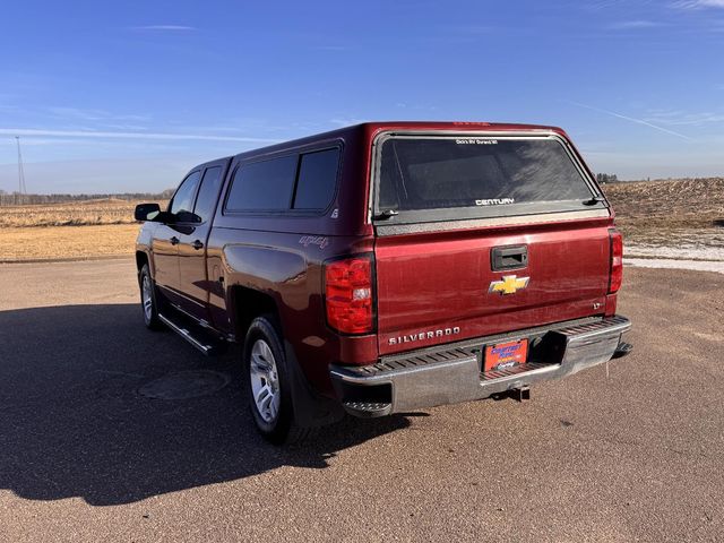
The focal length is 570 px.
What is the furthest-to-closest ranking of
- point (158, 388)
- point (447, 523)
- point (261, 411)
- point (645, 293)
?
point (645, 293)
point (158, 388)
point (261, 411)
point (447, 523)

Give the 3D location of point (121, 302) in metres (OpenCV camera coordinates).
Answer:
(-3.87, 0.50, 9.20)

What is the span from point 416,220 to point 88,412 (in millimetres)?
3151

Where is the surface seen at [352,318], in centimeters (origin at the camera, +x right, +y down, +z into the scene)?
(-5, 25, 303)

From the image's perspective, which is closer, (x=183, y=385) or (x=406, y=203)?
(x=406, y=203)

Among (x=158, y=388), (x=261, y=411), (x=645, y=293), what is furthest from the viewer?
(x=645, y=293)

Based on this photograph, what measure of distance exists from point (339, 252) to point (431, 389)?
0.89 m

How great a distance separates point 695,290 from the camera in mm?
9094

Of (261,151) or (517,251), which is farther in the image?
(261,151)

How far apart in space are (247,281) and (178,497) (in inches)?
58.0

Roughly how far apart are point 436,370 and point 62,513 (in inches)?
85.4

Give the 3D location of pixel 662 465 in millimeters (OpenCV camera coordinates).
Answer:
(1837, 1186, 3496)

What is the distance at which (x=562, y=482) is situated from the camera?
3.33m

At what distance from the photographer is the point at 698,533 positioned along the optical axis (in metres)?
2.81

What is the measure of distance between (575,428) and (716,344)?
3065mm

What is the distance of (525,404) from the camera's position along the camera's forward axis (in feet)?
14.9

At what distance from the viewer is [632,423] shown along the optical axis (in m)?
4.13

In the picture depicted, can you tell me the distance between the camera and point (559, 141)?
159 inches

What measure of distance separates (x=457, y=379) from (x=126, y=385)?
338 centimetres

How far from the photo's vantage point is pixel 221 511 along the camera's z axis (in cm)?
309

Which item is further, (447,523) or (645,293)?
(645,293)

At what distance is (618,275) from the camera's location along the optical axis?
3.92 metres

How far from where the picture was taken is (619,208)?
35.5m
